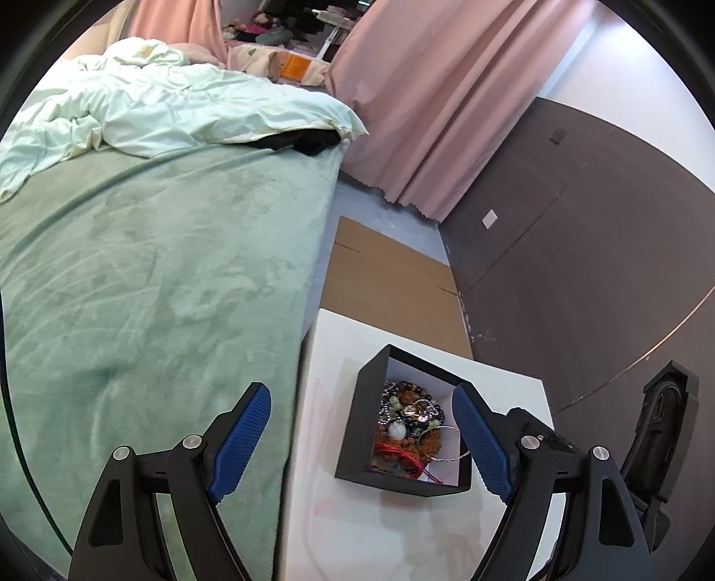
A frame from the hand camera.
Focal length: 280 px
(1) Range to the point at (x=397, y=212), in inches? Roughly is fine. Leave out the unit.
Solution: 61
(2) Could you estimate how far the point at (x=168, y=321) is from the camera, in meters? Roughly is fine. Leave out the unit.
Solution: 0.21
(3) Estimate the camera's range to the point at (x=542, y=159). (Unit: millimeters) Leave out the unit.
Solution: 930
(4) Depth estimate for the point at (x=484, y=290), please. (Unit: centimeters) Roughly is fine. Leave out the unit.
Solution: 114
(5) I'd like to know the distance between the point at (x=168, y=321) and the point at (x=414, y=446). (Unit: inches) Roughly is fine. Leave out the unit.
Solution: 10
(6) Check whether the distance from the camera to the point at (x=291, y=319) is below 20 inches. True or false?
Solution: true
